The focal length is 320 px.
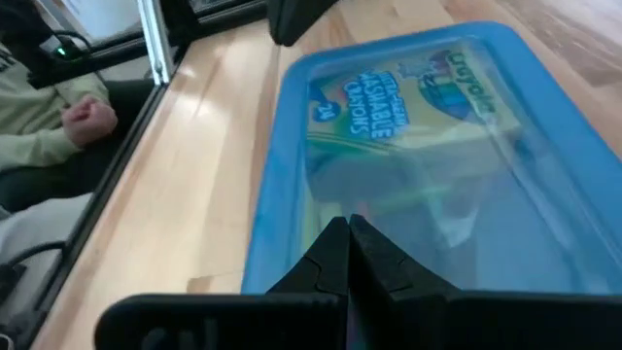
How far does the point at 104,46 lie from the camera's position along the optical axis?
47.1 centimetres

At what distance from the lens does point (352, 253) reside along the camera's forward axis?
0.08m

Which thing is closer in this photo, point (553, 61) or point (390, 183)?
point (390, 183)

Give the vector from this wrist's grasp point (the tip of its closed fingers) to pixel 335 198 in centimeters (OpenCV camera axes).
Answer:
(0.2, -0.7, 5.2)

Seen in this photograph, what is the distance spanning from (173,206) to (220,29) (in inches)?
12.94

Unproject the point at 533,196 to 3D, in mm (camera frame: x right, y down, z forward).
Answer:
(102, 9, 143)

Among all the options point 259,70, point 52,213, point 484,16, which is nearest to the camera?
point 484,16

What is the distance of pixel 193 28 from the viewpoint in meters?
0.46

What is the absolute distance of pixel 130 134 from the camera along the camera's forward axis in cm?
32.6

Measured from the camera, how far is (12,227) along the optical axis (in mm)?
424

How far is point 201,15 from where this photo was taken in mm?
473

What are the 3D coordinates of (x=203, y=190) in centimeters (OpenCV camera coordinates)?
(-8.2, 1.0, 23.9)

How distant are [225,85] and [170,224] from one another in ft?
0.59

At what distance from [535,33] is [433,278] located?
28.5cm

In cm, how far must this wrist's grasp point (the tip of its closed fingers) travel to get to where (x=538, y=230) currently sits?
9.1

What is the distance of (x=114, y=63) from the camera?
46.3 cm

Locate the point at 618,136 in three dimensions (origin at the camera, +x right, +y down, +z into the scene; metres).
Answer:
(0.171, -0.022, 0.172)

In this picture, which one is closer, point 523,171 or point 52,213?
point 523,171

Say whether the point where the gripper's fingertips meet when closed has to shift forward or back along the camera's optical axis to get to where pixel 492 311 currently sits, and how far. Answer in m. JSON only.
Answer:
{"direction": "back", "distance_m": 0.076}

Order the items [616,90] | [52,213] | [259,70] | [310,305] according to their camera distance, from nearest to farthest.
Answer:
[310,305] < [616,90] < [259,70] < [52,213]

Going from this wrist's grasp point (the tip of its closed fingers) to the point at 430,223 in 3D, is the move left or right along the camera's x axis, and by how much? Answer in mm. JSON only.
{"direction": "right", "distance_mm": 45}

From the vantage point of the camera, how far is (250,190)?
0.738 feet

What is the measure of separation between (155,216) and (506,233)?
0.23 meters

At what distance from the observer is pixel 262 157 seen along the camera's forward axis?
0.809 ft

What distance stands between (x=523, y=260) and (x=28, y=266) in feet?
0.96

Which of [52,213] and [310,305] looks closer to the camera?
[310,305]

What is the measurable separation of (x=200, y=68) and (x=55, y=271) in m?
0.27
